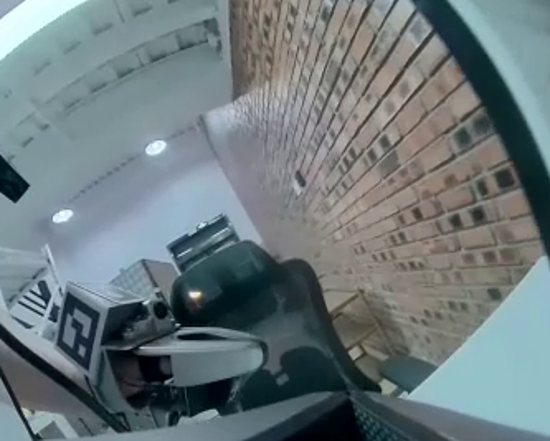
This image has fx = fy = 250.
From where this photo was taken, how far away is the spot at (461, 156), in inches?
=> It's about 17.5 in away.
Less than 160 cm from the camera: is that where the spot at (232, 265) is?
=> yes
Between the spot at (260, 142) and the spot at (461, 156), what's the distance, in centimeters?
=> Around 175.9 cm.
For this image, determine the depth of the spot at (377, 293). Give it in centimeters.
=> Its depth is about 123.4 cm.
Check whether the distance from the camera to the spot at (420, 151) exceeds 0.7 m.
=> no
